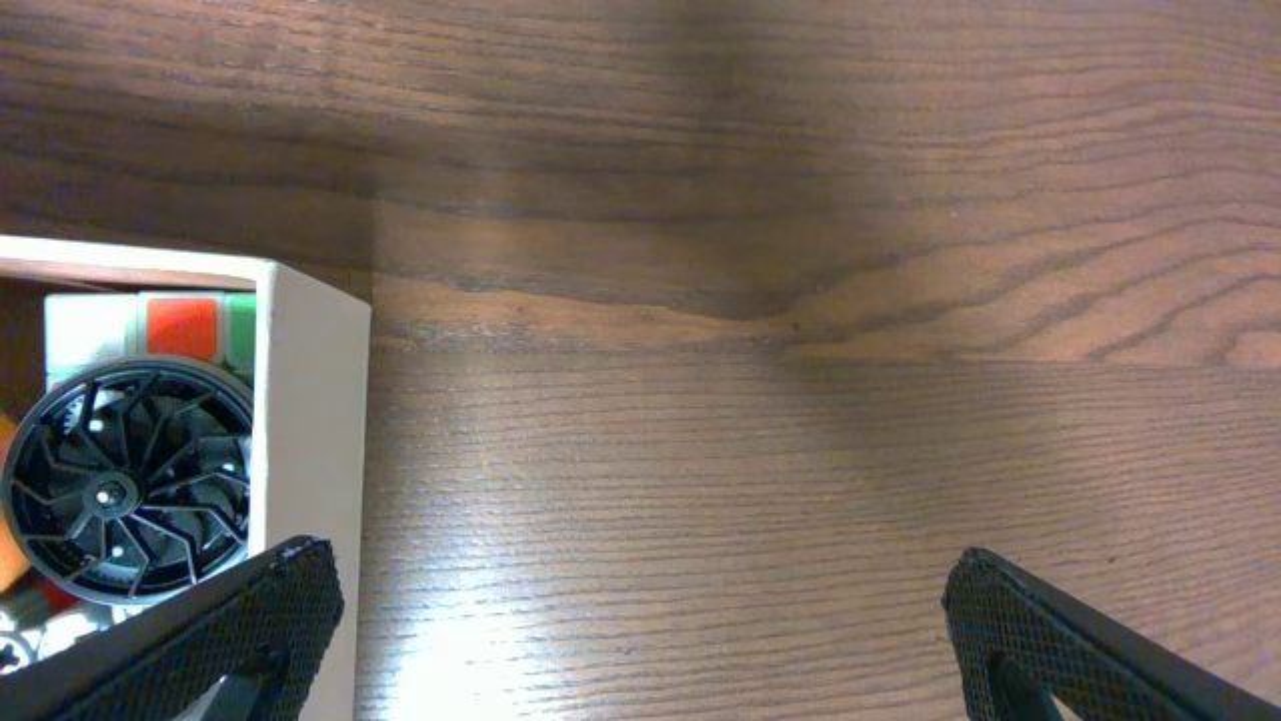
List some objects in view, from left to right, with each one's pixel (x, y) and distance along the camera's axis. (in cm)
1. white block: [83, 331], 15.1 cm
2. black spoked wheel: [127, 483], 12.9 cm
3. orange object: [185, 327], 15.5 cm
4. green block: [241, 307], 15.7 cm
5. white box: [311, 361], 14.7 cm

